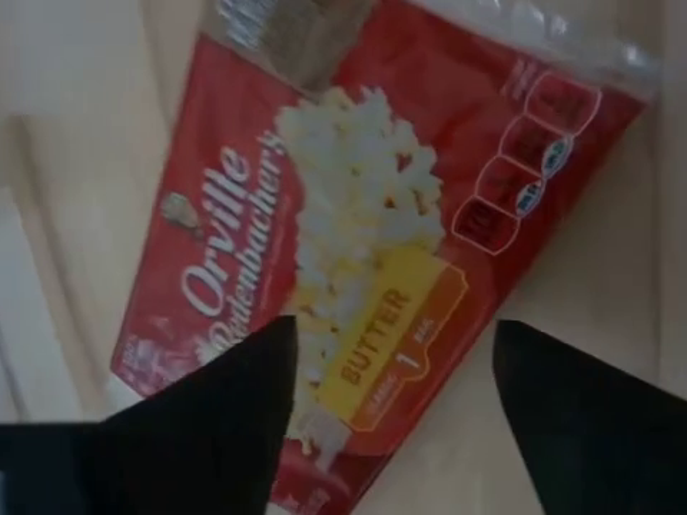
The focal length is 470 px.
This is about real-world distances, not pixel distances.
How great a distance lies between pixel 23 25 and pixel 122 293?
10.9cm

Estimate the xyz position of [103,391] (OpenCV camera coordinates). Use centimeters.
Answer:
(-10.9, 6.1, 21.3)

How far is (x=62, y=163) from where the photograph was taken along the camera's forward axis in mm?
189

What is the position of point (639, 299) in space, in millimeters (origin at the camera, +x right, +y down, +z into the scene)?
(70, 10, 106)

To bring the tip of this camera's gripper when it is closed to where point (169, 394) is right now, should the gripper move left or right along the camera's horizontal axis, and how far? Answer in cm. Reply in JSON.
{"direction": "left", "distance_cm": 4.0}

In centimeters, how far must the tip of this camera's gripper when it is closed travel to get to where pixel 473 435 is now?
5.7

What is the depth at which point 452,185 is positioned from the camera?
0.106m

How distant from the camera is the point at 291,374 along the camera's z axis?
0.097 meters

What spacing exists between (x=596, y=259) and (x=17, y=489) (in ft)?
0.374

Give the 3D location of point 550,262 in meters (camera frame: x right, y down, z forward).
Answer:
(0.052, 0.001, 0.115)

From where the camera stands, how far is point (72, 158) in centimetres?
18.6

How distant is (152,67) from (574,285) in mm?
150

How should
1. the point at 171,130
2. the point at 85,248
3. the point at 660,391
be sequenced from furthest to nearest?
the point at 85,248, the point at 171,130, the point at 660,391

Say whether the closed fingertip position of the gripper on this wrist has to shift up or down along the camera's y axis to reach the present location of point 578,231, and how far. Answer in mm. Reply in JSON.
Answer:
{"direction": "up", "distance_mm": 27}

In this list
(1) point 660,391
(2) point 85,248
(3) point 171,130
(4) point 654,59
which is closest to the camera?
(1) point 660,391

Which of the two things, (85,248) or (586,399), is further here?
(85,248)

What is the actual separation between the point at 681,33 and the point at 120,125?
171 millimetres

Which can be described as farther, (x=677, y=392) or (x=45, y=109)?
(x=45, y=109)

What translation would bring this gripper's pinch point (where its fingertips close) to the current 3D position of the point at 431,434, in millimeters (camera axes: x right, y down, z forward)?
(14, 38, 41)

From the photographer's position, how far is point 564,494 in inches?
2.97

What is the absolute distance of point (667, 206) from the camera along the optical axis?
0.101 m

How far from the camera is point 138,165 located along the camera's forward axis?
0.569 ft

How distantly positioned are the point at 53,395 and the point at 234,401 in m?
0.210

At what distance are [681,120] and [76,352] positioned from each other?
0.238m

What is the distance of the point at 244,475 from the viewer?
0.070 meters

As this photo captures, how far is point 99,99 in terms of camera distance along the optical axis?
0.570 ft

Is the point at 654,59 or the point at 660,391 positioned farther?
the point at 654,59
